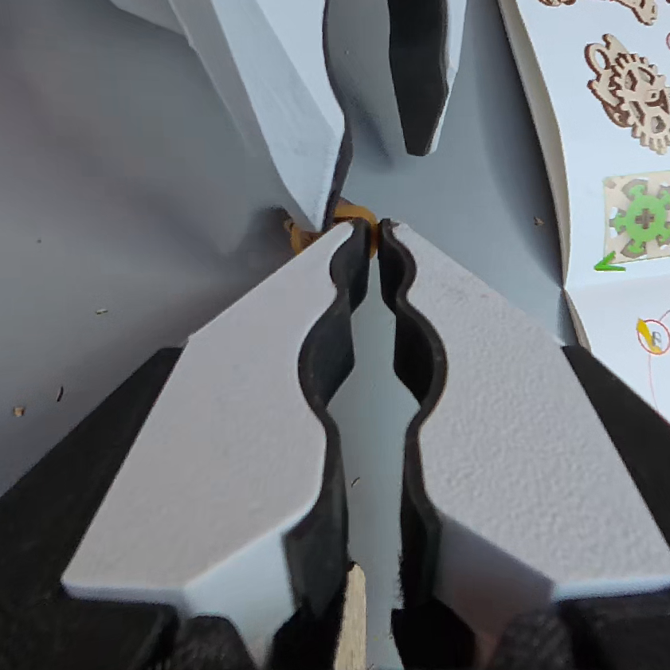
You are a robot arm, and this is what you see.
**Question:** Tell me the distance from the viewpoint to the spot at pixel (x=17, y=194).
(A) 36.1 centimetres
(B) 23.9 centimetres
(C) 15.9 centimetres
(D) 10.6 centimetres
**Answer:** C

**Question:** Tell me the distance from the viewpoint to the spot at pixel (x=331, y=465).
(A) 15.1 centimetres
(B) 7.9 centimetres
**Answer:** B

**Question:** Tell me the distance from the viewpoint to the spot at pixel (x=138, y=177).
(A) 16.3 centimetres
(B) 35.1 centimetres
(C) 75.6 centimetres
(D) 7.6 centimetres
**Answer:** A

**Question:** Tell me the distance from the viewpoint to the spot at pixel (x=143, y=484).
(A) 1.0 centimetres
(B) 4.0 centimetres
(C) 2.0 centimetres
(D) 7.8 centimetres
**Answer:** D

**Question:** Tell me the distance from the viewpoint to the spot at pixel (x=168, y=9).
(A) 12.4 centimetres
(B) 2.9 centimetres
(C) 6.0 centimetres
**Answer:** A

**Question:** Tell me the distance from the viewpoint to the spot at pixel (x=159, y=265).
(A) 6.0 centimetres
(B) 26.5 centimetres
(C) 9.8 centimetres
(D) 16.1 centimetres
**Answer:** D

